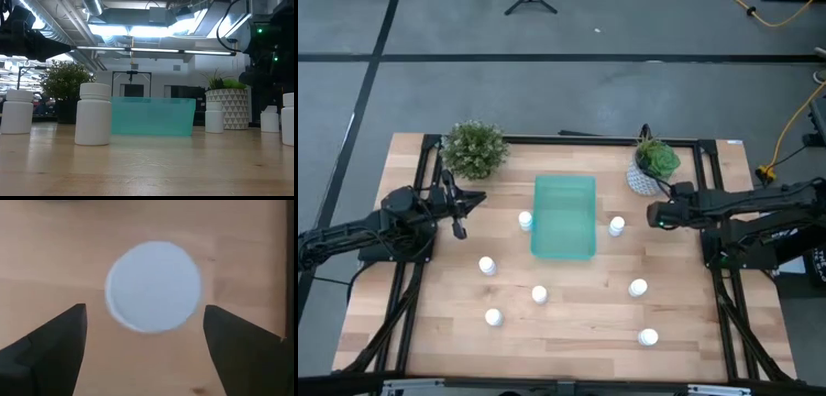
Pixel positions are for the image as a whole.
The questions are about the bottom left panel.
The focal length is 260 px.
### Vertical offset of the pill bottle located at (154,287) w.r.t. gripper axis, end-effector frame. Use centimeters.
1.8 centimetres up.

